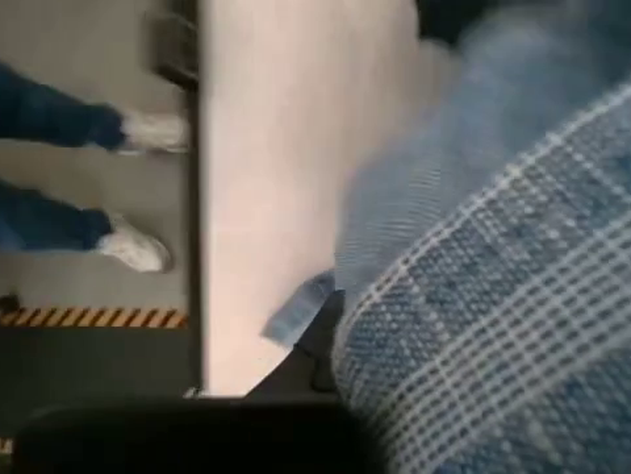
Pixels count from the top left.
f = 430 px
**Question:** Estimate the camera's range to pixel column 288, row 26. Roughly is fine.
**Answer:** 15 inches.

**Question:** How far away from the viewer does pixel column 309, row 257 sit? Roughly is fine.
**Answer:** 15 inches.

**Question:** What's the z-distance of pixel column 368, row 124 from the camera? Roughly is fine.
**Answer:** 14 inches.

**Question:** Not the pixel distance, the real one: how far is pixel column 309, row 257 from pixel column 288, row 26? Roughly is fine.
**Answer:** 8 inches.

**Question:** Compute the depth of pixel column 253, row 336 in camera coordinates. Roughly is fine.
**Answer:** 15 inches.

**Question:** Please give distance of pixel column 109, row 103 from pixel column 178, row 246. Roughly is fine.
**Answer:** 22 inches.

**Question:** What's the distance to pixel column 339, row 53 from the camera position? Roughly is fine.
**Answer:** 15 inches.

